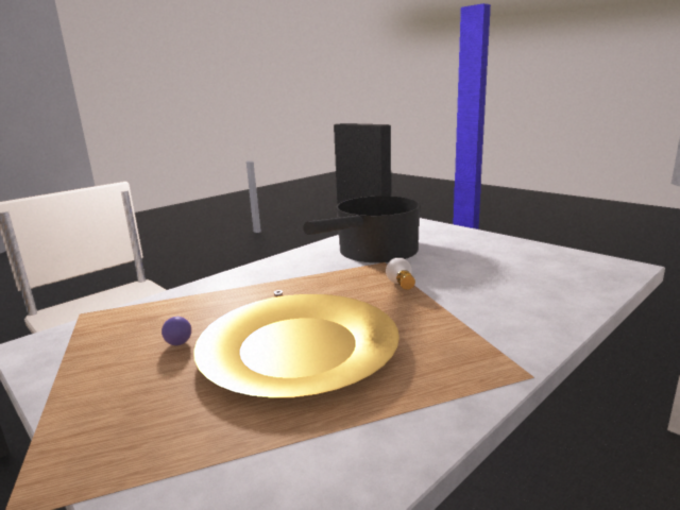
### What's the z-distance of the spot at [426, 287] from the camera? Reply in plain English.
The spot at [426, 287] has a depth from the camera of 32.1 in.

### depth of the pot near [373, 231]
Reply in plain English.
The picture puts the pot near [373, 231] at a depth of 36.0 in.

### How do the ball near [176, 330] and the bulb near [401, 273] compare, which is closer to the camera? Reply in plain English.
Between the bulb near [401, 273] and the ball near [176, 330], the nearer to the camera turns out to be the ball.

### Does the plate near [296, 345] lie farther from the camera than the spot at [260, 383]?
Yes

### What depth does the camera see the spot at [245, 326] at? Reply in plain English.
Looking through the camera, the spot at [245, 326] is about 27.2 in away.

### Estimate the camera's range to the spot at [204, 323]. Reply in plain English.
Judging by eye, the spot at [204, 323] is 28.5 in from the camera.

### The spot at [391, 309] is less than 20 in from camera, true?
No

